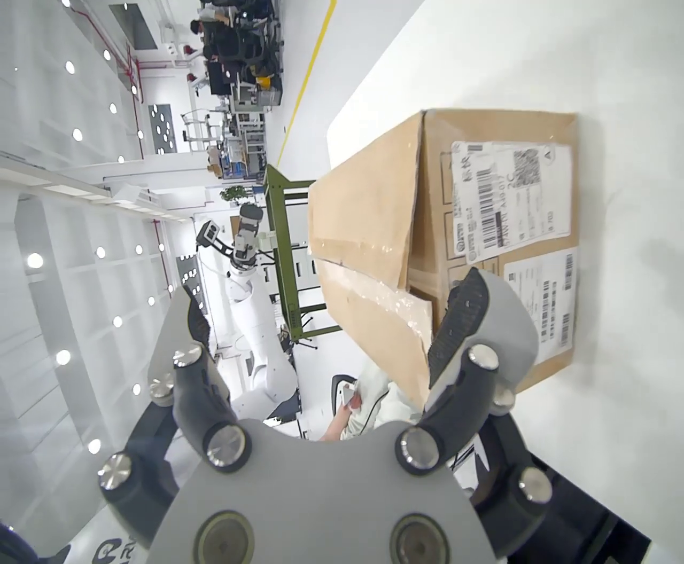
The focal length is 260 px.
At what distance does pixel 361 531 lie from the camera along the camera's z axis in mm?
44

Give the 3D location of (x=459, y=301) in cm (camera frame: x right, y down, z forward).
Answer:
(4.6, 1.1, 9.1)

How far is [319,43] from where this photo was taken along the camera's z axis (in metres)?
2.152

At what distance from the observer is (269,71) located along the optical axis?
3.510 metres

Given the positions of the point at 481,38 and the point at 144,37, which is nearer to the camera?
the point at 481,38

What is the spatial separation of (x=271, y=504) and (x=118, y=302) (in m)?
6.543

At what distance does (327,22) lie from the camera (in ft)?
6.306

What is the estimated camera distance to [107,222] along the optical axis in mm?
5064

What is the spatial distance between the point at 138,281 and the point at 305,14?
5.987 m

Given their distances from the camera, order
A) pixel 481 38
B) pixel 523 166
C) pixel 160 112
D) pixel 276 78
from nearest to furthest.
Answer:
1. pixel 523 166
2. pixel 481 38
3. pixel 276 78
4. pixel 160 112

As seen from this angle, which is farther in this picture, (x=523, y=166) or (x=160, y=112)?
(x=160, y=112)

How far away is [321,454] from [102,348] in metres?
6.095

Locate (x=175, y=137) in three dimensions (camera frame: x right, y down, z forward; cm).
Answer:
(-370.8, -316.6, 582.5)

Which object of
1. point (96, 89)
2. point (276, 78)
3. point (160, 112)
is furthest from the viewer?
point (160, 112)

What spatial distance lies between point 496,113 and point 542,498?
0.205m

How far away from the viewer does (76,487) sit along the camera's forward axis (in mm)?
3209

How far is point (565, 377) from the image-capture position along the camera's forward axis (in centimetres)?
24.5

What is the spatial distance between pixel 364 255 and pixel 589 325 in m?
0.221

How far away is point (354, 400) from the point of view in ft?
3.130

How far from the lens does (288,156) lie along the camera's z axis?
3.880m

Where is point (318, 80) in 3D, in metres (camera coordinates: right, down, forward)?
(-0.126, -1.807, 2.327)

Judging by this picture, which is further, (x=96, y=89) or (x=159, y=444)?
(x=96, y=89)

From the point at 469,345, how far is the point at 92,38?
26.016 ft
